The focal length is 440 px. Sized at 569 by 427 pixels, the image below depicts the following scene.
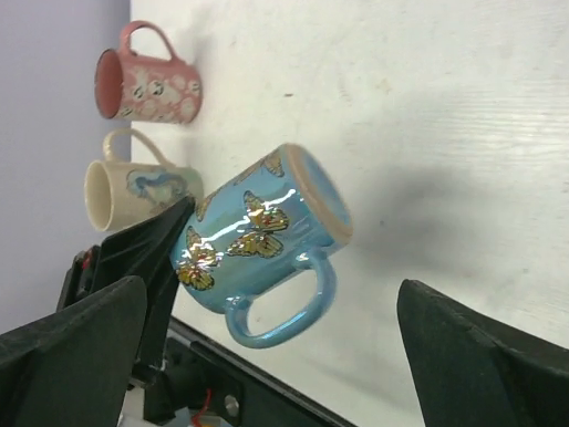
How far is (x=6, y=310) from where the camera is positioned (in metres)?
0.71

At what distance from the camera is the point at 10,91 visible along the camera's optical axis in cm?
67.6

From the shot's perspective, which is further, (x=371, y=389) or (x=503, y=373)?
(x=371, y=389)

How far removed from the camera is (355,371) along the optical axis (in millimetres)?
451

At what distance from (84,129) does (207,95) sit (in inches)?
11.47

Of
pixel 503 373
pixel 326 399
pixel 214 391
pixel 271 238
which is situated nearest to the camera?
pixel 503 373

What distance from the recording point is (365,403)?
17.53 inches

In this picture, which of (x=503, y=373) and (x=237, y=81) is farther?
(x=237, y=81)

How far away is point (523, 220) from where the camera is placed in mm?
329

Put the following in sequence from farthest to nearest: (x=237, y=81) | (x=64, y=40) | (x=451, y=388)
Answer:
(x=64, y=40) → (x=237, y=81) → (x=451, y=388)

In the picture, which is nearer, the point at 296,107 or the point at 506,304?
the point at 506,304

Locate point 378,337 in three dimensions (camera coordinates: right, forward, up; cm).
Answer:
(9.3, 42.9, -12.4)

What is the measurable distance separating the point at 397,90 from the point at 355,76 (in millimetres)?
50

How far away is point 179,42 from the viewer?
0.65 meters

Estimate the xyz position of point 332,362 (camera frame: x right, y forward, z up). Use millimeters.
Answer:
(53, 475, -164)

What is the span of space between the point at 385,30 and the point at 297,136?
14.2cm

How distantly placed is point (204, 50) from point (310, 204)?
427mm

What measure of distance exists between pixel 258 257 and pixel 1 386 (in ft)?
0.70

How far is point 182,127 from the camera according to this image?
65.8cm

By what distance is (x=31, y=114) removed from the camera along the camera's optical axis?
2.301 ft

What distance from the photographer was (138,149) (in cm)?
76.0

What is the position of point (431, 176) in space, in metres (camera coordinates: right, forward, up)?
(0.127, 0.381, 0.032)

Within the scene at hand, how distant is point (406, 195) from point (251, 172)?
6.83 inches
